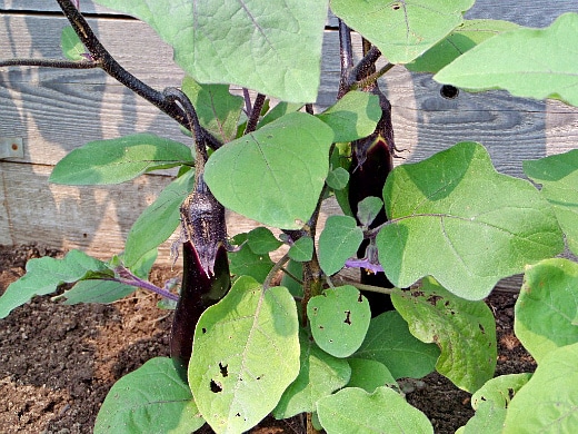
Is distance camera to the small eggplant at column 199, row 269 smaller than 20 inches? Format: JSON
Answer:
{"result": false}
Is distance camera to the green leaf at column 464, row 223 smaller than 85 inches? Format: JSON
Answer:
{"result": true}
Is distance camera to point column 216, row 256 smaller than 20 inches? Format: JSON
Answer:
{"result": false}
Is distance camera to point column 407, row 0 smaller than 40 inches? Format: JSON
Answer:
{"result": true}
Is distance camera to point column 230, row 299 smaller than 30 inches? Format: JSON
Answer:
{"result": false}
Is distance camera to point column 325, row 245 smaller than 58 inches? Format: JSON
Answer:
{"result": true}
